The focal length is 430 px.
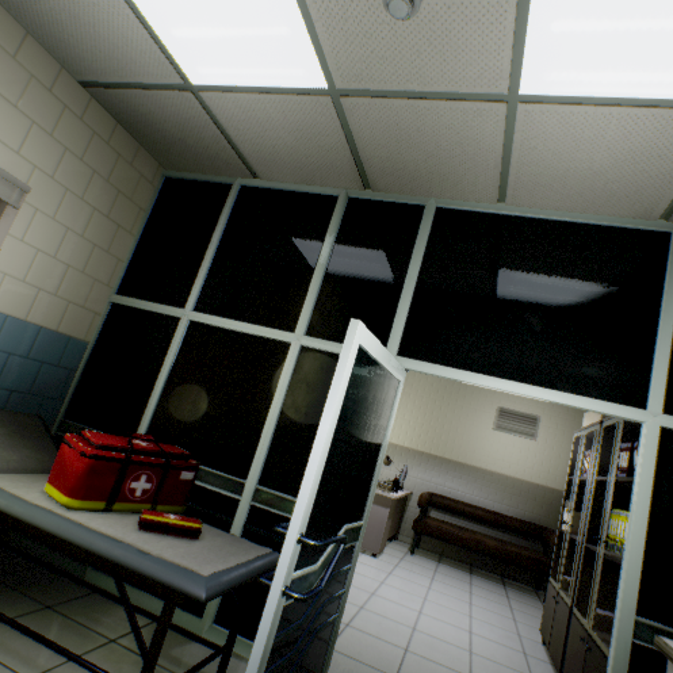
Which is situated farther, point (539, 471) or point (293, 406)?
point (539, 471)

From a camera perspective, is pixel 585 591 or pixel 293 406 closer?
pixel 293 406

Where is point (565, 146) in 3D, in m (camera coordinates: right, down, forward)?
(1.28, -1.05, 2.38)

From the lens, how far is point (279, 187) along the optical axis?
3.67 metres

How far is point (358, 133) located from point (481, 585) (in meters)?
6.03

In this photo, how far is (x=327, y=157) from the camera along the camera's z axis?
3.16m

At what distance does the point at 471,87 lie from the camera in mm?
2214

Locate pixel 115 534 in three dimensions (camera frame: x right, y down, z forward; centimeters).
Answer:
(-100, 91, 202)

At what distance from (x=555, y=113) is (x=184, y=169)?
10.1ft

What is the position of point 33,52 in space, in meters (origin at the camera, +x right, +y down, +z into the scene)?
(-1.94, -1.83, 2.98)

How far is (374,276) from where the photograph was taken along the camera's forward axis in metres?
3.20

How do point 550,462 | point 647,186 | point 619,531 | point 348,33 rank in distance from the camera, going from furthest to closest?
point 550,462 > point 619,531 > point 647,186 > point 348,33

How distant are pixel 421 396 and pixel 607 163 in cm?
611

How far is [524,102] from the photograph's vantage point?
221 centimetres

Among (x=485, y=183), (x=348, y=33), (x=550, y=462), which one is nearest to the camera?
(x=348, y=33)

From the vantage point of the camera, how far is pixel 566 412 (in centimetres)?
729

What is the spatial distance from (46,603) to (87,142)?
315cm

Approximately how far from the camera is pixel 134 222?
155 inches

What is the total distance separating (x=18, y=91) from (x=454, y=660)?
511 centimetres

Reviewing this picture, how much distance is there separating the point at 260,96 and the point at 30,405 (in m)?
2.79

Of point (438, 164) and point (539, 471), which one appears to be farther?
point (539, 471)

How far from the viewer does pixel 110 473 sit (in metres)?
2.28

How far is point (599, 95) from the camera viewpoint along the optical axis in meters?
2.02
